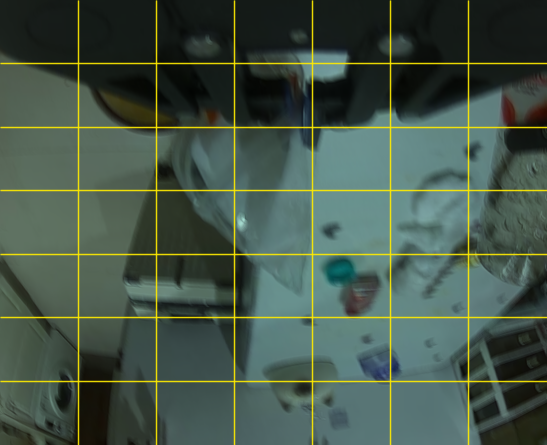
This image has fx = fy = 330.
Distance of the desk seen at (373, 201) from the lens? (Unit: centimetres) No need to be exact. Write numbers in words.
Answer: Forty-two centimetres.
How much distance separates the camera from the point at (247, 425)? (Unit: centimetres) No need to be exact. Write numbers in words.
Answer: Eighty-two centimetres.
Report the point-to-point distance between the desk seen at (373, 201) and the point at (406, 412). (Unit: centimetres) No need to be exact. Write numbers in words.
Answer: Eighty-four centimetres.
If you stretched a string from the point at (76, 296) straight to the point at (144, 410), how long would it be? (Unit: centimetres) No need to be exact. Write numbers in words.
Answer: One hundred thirty-seven centimetres.
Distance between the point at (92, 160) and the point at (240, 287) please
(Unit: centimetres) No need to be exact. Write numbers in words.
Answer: Eighty-two centimetres.
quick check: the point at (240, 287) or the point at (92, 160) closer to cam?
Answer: The point at (240, 287).
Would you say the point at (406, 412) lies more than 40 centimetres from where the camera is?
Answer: Yep.
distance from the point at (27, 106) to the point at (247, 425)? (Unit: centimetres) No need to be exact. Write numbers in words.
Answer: One hundred thirty-seven centimetres.
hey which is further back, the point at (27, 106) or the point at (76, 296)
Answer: The point at (76, 296).
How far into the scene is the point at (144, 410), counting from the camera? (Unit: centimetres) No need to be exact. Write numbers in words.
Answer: Eighty centimetres.
